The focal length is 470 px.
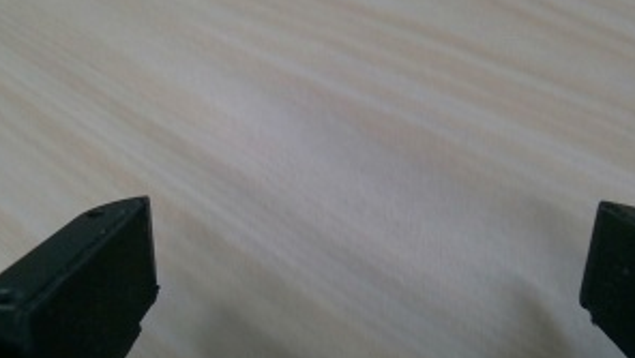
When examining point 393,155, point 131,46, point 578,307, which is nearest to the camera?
point 578,307

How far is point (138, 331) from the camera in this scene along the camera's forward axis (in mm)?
81

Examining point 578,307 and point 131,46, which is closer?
point 578,307

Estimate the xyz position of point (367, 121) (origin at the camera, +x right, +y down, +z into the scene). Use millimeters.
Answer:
(14, -17, 133)

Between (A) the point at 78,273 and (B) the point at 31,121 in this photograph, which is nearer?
(A) the point at 78,273

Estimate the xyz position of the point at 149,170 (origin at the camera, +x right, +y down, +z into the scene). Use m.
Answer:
(-0.046, -0.002, 0.128)

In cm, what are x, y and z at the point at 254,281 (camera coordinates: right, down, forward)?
(-1.5, 2.5, 11.2)

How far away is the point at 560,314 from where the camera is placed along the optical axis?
0.348 feet

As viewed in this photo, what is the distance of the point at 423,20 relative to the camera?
0.15 m

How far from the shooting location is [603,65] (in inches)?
5.53

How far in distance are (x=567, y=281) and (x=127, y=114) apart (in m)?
0.13

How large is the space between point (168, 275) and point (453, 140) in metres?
0.08

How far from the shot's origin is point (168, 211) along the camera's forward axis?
4.80 inches

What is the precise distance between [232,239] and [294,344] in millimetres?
30

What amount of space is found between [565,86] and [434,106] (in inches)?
1.57

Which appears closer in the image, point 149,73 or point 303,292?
point 303,292

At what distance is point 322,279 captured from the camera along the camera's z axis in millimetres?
112

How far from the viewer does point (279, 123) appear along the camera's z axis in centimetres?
13.4

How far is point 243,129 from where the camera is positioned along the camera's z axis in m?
0.13

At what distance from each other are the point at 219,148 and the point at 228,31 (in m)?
0.05

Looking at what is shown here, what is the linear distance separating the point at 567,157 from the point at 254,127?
0.284 ft

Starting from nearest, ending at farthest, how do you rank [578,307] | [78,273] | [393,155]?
[78,273], [578,307], [393,155]

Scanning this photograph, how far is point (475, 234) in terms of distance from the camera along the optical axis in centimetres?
11.6
